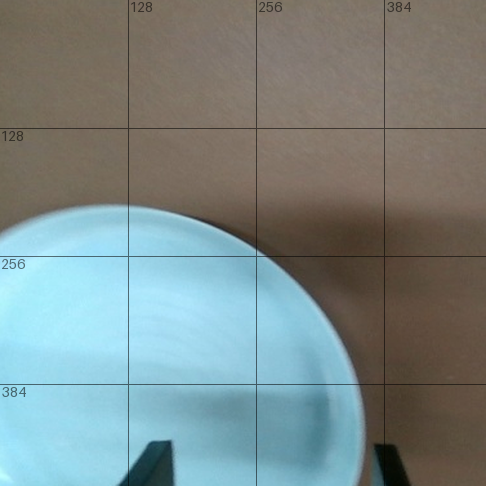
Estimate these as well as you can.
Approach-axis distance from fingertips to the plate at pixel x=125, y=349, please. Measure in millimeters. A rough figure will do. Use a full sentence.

The approach-axis offset between the TCP and the plate at pixel x=125, y=349 is 53 mm.

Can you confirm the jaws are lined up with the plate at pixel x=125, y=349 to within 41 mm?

nope

